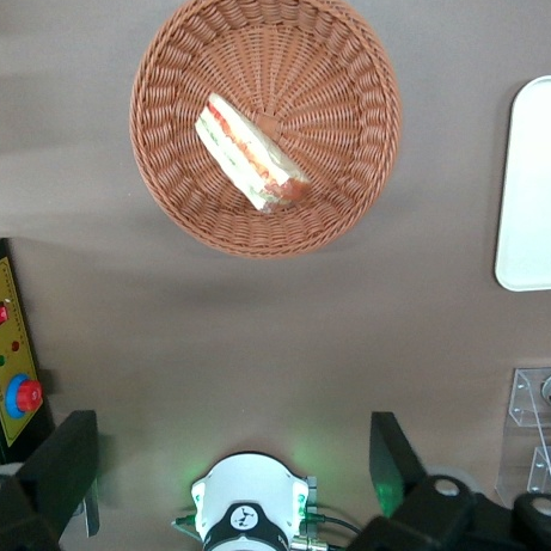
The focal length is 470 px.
Find the displacement vector from the gripper fingertips to the sandwich, in inches, with components along the camera axes, x forward, y right, z up. 12.2, -0.5, 6.6
